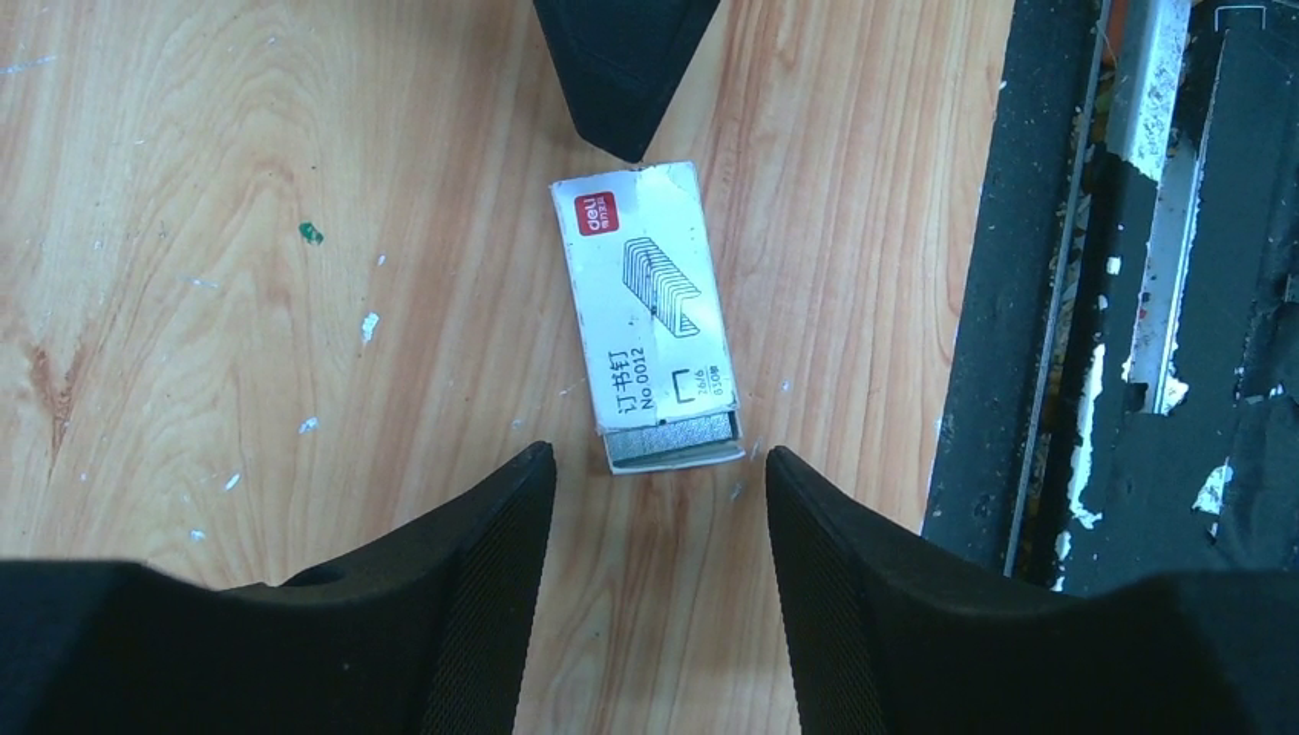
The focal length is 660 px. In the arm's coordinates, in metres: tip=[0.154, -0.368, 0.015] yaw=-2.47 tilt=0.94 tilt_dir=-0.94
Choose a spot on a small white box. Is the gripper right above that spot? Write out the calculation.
Small white box: at (665, 397)
Where the gripper would land: (658, 456)
Gap right in the picture ≈ 0.001 m
Gap up in the picture ≈ 0.014 m
Picture right, in the arm's axes = (cos(yaw), sin(yaw)) = (cos(-2.47), sin(-2.47)) = (-0.783, -0.622)
Picture up, in the arm's axes = (-sin(yaw), cos(yaw)) = (0.622, -0.783)
Move = gap right · picture right + gap up · picture up = 0.001 · (-0.783, -0.622) + 0.014 · (0.622, -0.783) = (0.008, -0.012) m
Goal = tip + move = (0.154, -0.368) + (0.008, -0.012) = (0.162, -0.380) m
Distance to move = √(0.008² + (-0.012)²) = 0.014 m
Lined up (within 0.02 m)? 0.014 < 0.02, so yes
